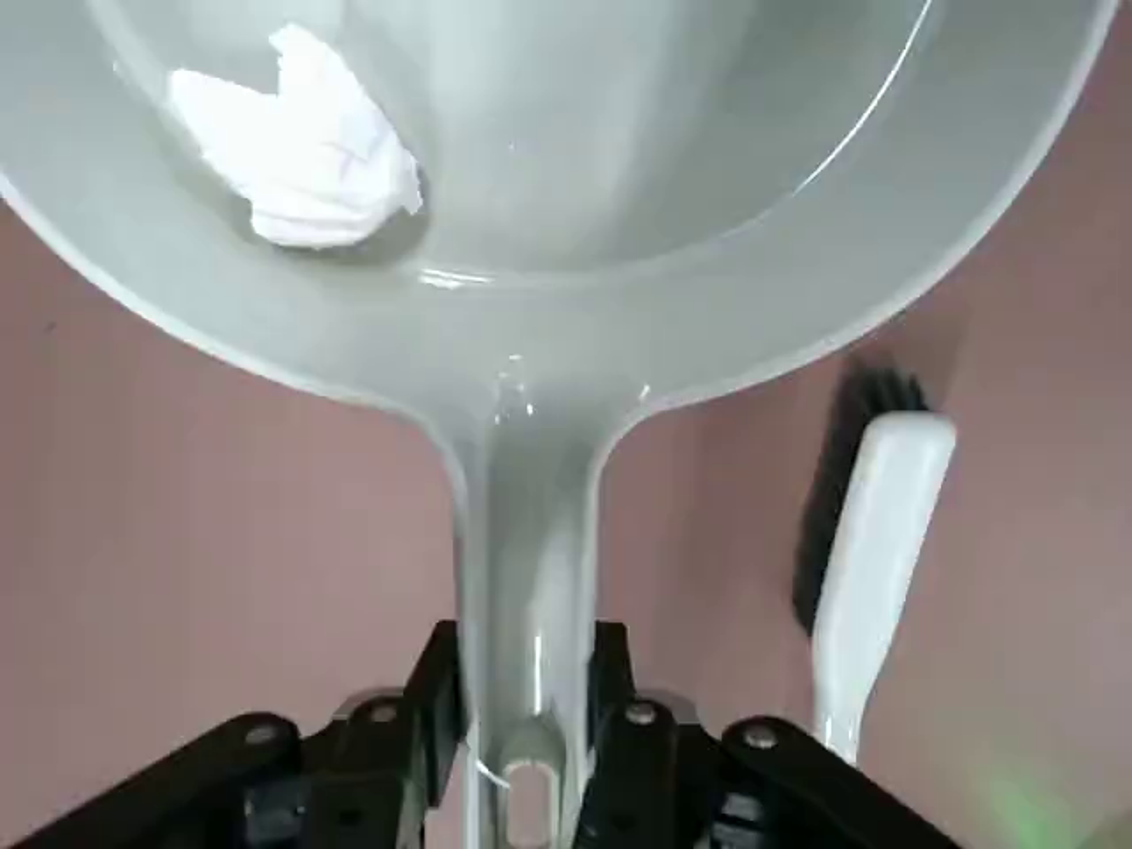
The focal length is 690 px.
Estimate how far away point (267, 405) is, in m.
0.353
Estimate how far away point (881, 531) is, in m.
0.308
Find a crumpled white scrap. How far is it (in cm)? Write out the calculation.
Pixel: (305, 144)
Endpoints: (230, 187), (364, 92)
Size in pixels = sqrt((364 - 230)^2 + (187 - 92)^2) = 164 px
Actual size: about 4.0 cm
Depth = focal length * actual size / size in pixels = 690 * 4.0 / 164 = 16.8 cm
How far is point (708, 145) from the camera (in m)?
0.174
